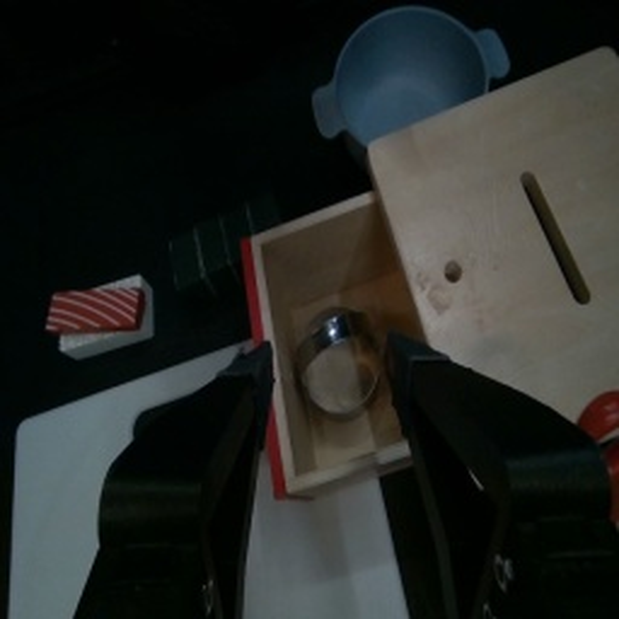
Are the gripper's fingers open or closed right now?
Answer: Open
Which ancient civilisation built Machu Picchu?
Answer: Machu Picchu was built by the Inca in the fifteenth century.
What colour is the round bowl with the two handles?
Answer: The bowl is a greyish blue.
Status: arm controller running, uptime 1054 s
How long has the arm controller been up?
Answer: 1054 s
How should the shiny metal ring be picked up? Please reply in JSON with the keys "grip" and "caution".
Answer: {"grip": "Pinch it gently by its rim and lift straight up", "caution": "Avoid bumping the wooden walls around it"}
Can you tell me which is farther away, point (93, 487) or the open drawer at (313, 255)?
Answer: Checking point (93, 487) against the open drawer at (313, 255), the farther from the camera turns out to be point (93, 487).
